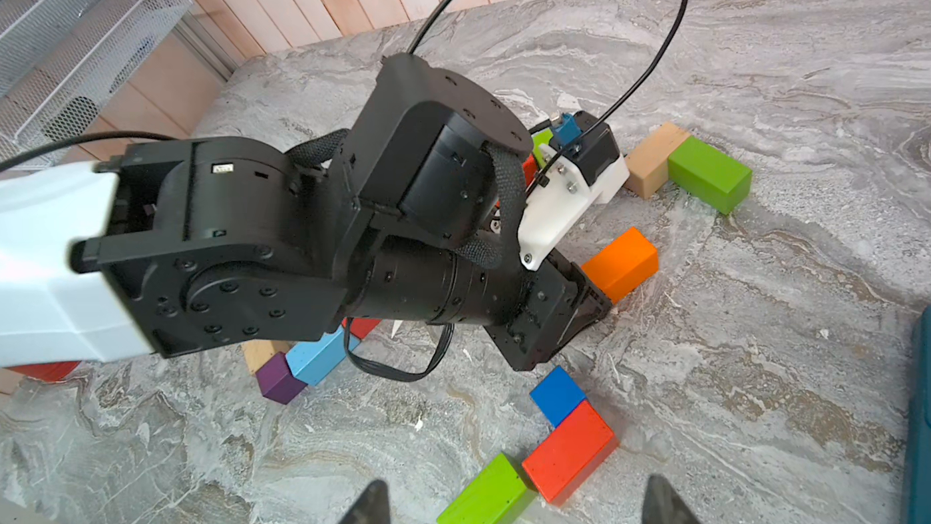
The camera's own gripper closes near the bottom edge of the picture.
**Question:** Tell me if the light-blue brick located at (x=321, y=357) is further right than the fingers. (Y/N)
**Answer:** N

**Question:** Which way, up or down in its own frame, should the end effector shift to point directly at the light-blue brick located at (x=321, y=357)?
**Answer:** down

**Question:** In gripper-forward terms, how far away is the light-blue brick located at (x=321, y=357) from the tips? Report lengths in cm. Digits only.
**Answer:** 26.2

